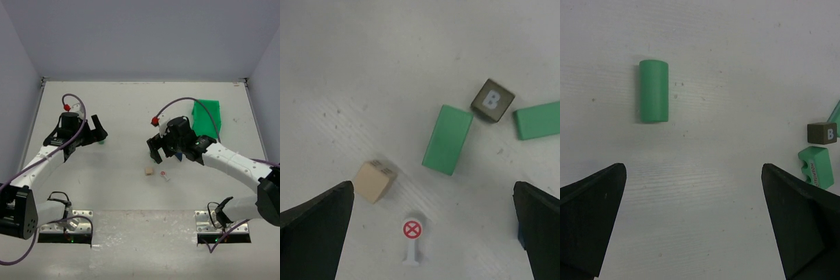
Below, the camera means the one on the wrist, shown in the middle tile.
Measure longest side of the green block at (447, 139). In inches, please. 2.3
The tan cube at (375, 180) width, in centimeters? 3.2
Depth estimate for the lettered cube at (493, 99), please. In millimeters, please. 238
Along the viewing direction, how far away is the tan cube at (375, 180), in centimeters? 24.9
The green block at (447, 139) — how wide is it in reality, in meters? 0.029
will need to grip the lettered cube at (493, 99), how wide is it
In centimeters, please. 2.8
